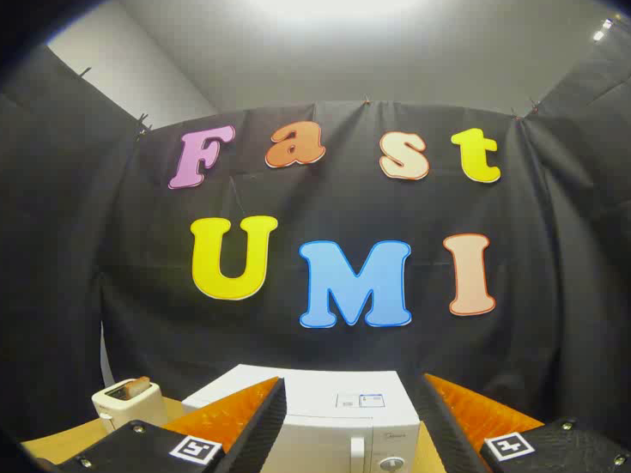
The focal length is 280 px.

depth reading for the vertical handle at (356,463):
279 millimeters
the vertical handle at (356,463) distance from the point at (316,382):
231 millimeters
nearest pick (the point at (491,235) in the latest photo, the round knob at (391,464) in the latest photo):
the round knob at (391,464) in the latest photo
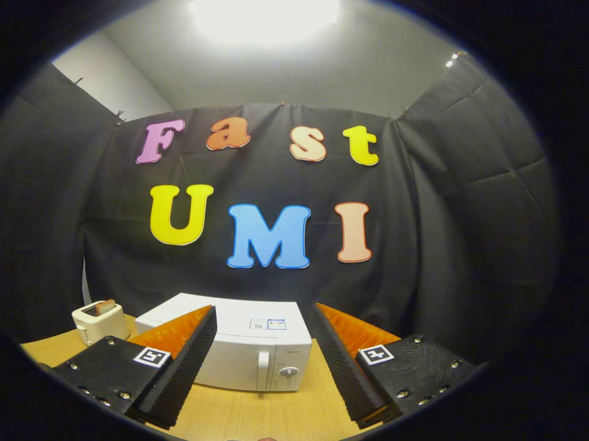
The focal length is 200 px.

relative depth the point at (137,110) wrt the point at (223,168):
425 millimeters
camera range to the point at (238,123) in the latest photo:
927 millimeters
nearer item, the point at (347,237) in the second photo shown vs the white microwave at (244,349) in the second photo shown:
the white microwave at (244,349) in the second photo shown
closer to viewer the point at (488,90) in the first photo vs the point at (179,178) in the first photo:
the point at (179,178) in the first photo
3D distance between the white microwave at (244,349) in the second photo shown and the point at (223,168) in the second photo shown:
821 millimeters
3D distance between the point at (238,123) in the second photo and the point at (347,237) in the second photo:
855 millimeters
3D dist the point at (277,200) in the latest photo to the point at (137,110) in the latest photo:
1997 millimeters
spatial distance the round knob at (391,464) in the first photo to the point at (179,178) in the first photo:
1220 millimeters
